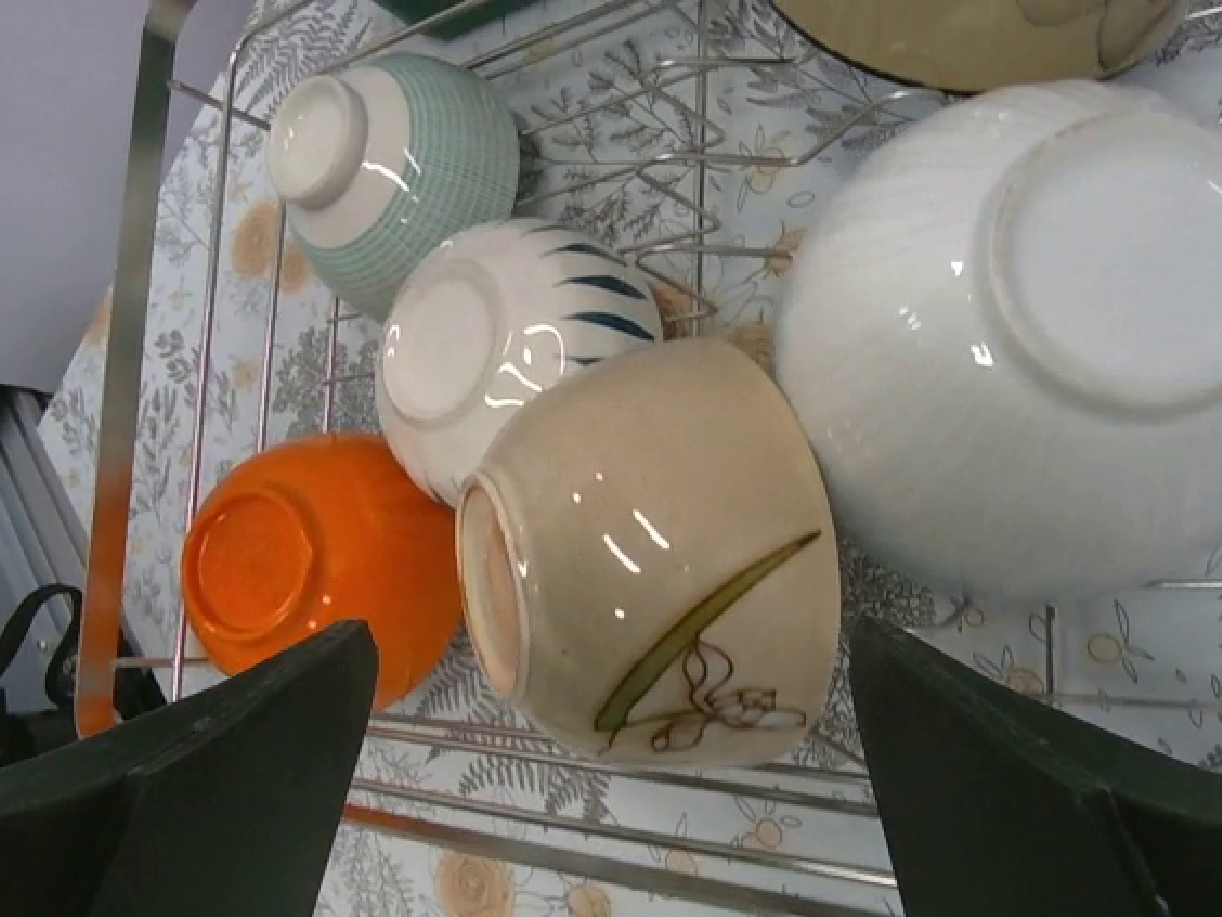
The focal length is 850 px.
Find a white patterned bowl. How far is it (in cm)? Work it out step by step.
Location: (393, 152)
Edges: (297, 236), (485, 83)
Apparent size = √((485 − 297)² + (236 − 83)²) = 242 px
True size ≈ 9.6 cm
Distance from the camera = focal length × true size ÷ apparent size = 850 × 9.6 ÷ 242 = 33.7 cm
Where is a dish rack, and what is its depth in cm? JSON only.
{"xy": [841, 887], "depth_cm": 27.1}
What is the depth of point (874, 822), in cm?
26.8
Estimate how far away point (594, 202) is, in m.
0.352
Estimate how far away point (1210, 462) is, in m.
0.152
